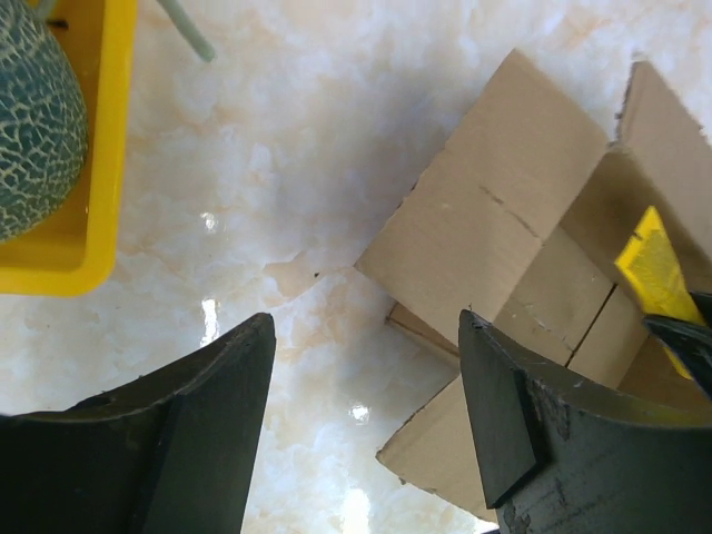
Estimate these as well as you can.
Measured along the approach axis, the fingertips are short of the netted green melon at (33, 124) by 5.5cm.
The lateral correction needed for the netted green melon at (33, 124) is to the left.
